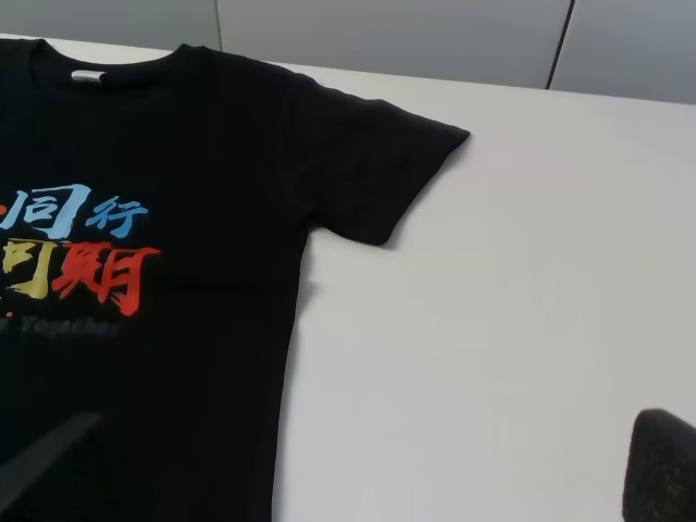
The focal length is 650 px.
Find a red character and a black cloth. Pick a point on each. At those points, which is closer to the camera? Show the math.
Red character: at (81, 265), depth ≈ 47.6 cm
Black cloth: at (168, 184), depth ≈ 54.3 cm
Depths: 47.6 < 54.3
Closer to the camera: red character
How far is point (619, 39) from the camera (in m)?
0.687
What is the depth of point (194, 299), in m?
0.463
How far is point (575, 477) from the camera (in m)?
0.387
